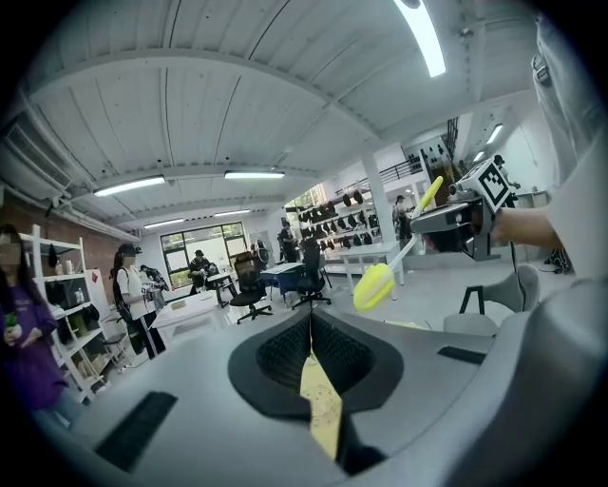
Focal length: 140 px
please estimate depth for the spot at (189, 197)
Estimated at 290.9cm.

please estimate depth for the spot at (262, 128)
Estimated at 174.8cm.

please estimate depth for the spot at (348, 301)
Estimated at 220.1cm.

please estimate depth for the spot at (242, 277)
Estimated at 234.6cm.

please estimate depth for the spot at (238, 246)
Estimated at 469.0cm.

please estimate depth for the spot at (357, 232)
Estimated at 275.8cm.

